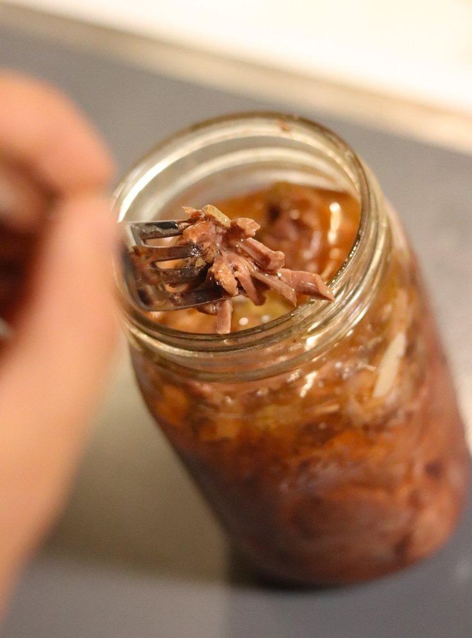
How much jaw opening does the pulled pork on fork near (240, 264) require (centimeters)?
3.1 centimeters
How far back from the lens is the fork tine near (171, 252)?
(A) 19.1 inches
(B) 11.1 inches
B
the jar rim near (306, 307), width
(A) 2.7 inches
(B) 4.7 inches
A
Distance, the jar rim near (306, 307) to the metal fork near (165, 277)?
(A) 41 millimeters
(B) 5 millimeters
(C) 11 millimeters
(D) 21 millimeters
A
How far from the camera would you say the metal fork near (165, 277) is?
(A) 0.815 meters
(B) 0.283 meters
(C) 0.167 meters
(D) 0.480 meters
B
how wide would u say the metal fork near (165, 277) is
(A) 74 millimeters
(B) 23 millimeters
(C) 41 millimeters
B
